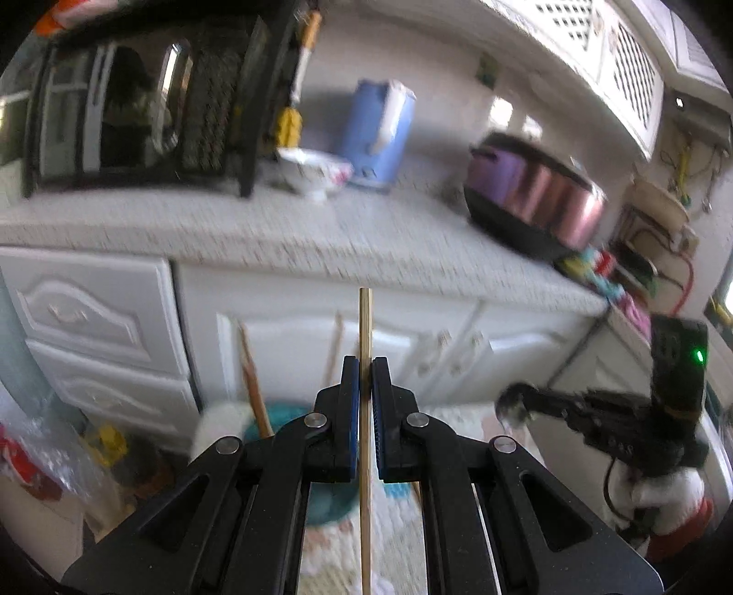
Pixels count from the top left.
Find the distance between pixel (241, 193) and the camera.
Roughly 34.6 cm from the viewpoint.

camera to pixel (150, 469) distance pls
Looks like 42.1 cm.

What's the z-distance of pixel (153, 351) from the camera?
The camera is 33.8 cm from pixel (153, 351).

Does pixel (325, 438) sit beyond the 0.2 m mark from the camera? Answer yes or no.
No

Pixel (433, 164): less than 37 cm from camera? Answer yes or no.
No

